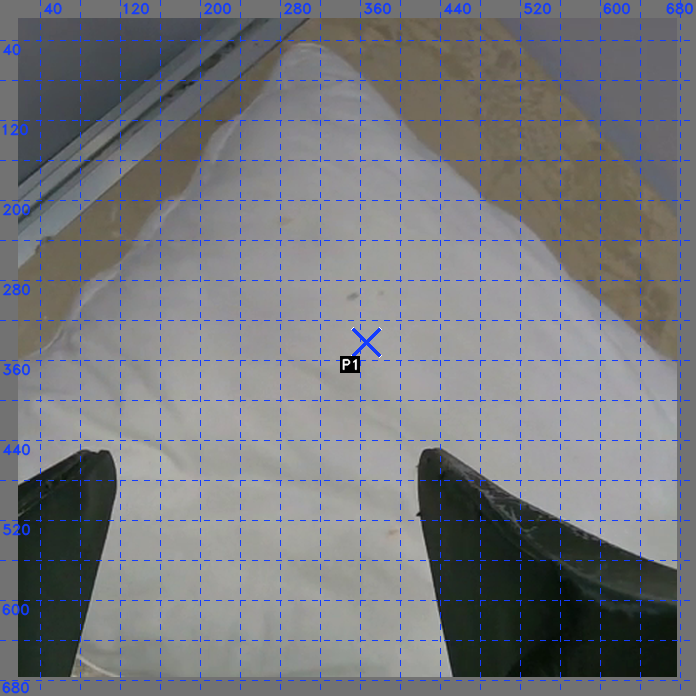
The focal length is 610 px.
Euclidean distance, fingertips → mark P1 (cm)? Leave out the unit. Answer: 16.1
